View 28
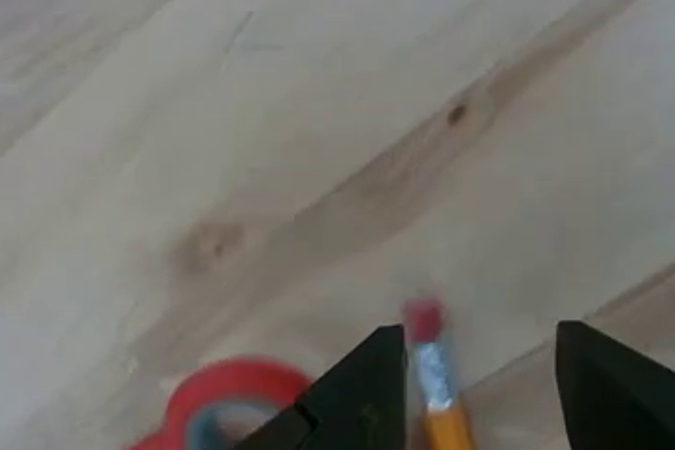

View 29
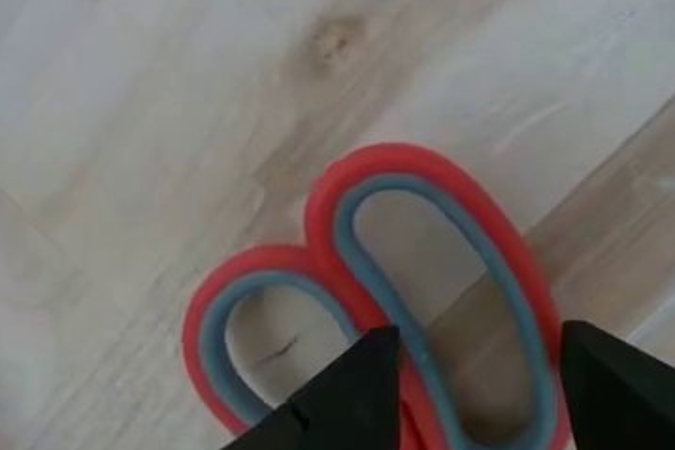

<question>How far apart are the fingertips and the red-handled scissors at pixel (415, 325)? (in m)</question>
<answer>0.019 meters.</answer>
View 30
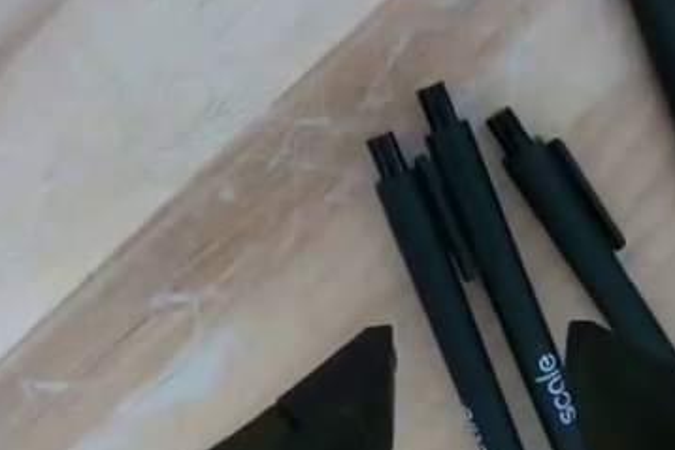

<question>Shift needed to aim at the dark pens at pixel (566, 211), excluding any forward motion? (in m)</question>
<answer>0.023 meters to the right, 0.014 meters up.</answer>
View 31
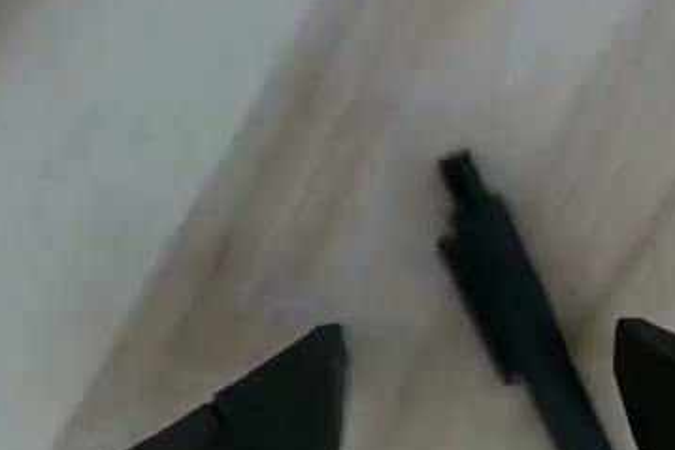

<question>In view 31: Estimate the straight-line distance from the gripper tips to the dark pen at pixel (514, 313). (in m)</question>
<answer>0.008 meters.</answer>
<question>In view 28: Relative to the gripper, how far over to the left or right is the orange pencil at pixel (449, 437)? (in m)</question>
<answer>0.004 meters to the left.</answer>
